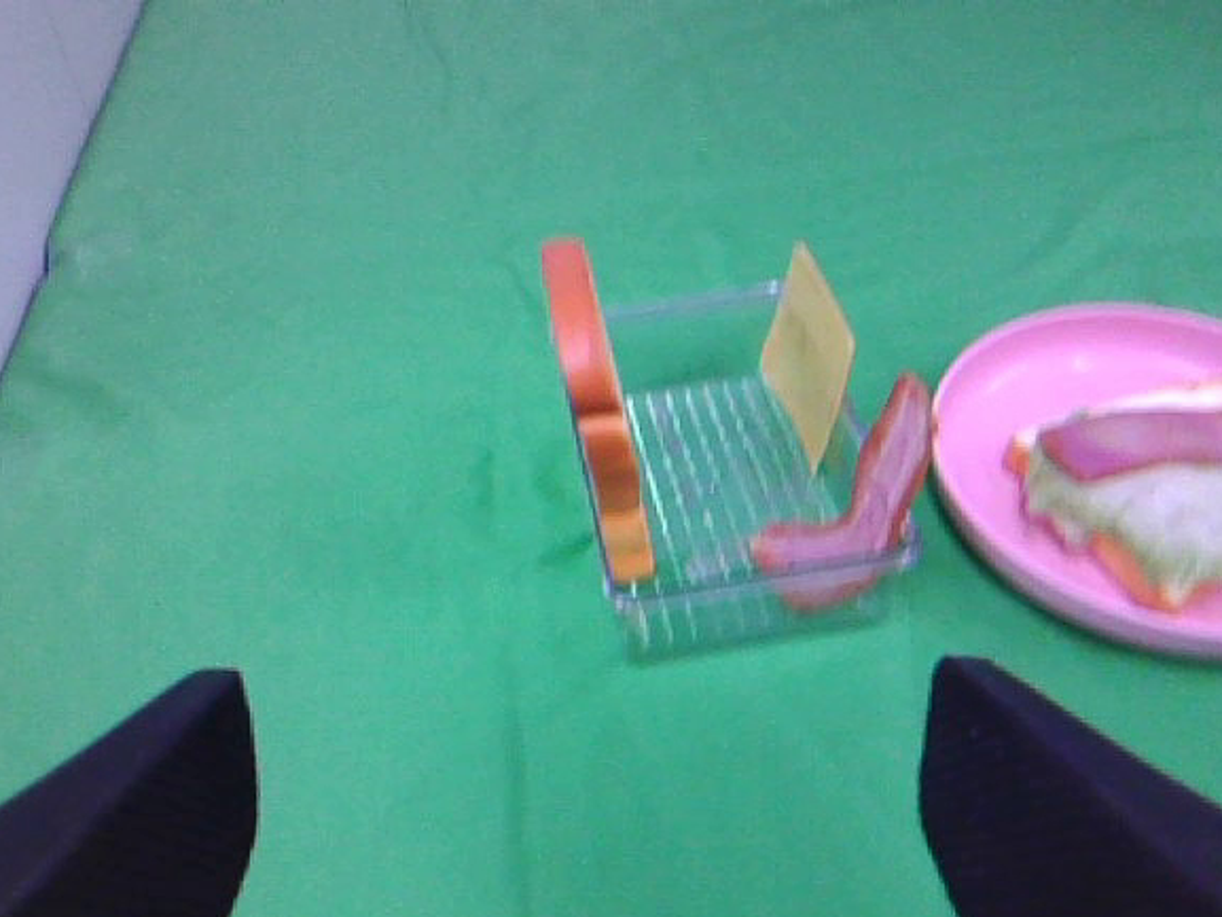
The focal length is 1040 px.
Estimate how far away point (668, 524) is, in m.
0.523
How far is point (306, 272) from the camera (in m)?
0.707
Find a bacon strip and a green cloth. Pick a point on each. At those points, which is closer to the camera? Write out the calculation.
Bacon strip: pixel (892, 464), depth ≈ 45.5 cm
Green cloth: pixel (276, 450), depth ≈ 58.0 cm
Depths: 45.5 < 58.0
Answer: bacon strip
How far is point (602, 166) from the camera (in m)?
0.789
